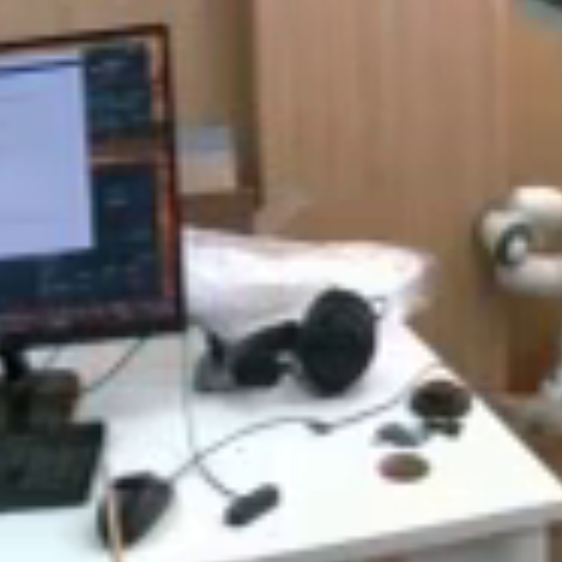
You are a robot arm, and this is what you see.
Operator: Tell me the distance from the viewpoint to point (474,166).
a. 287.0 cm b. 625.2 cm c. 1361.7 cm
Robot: a
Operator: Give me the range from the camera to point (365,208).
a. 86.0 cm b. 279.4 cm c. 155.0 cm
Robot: b
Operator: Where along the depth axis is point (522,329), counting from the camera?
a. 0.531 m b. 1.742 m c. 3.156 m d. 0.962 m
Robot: c
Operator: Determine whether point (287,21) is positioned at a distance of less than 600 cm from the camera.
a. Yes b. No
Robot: a
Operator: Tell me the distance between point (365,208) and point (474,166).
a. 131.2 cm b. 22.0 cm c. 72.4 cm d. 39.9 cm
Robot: d
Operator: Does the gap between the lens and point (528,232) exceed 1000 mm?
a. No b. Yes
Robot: b
